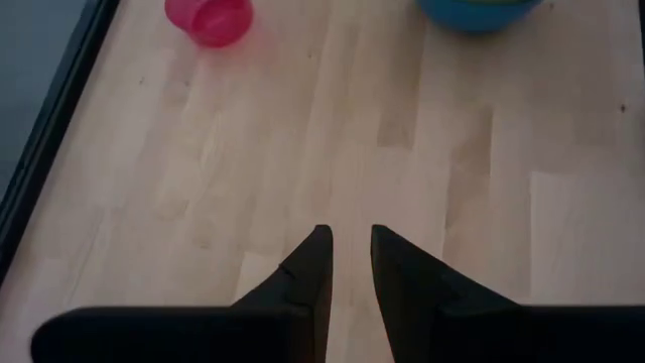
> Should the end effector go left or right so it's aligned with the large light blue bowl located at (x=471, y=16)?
right
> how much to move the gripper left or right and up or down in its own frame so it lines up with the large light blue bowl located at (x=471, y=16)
0.151 m right, 0.109 m up
